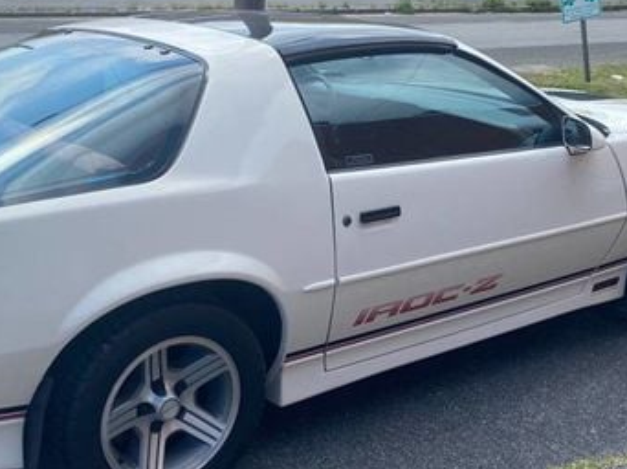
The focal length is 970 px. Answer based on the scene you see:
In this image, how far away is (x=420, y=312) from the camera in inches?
141

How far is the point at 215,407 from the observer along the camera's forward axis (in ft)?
10.1

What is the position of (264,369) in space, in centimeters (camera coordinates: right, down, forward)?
(-16, 44, 312)

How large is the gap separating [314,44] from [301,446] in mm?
1415

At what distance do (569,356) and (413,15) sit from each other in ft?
63.2

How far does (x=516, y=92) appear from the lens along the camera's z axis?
3.98 m

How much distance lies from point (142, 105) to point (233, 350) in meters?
0.82

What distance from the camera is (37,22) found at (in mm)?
17414

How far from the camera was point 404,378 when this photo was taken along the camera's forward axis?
13.1 feet

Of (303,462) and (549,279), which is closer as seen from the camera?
(303,462)

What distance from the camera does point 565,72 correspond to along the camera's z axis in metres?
13.7

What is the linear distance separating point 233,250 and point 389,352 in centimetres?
88

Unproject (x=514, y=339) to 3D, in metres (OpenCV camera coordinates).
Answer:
(0.90, 0.48, 4.46)

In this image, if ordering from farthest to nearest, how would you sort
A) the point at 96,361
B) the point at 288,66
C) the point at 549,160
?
the point at 549,160 → the point at 288,66 → the point at 96,361

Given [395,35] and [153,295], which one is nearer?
[153,295]

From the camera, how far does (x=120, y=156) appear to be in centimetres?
286

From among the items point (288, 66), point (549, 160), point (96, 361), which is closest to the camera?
point (96, 361)

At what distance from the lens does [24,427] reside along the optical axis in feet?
8.73

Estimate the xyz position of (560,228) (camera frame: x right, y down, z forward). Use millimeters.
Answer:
(974, -24, 3964)

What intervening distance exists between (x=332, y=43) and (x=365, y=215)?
66 centimetres

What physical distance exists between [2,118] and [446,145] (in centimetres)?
159

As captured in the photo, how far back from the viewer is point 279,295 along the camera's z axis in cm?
306

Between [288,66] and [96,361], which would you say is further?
[288,66]
